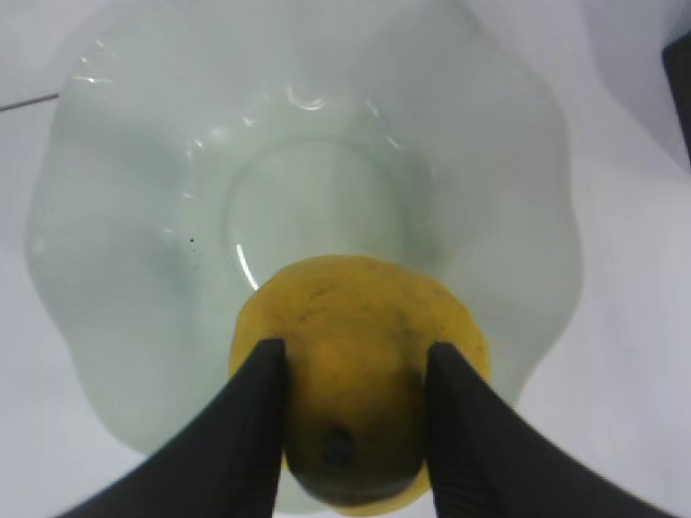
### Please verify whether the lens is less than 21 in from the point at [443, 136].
yes

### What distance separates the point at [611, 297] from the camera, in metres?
It's 0.264 m away.

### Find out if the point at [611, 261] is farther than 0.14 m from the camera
yes

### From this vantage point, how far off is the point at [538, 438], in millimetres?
It's about 81 mm away.

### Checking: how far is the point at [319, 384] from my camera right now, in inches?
Depth: 4.2 in.

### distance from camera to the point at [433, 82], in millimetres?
About 238 mm from the camera.

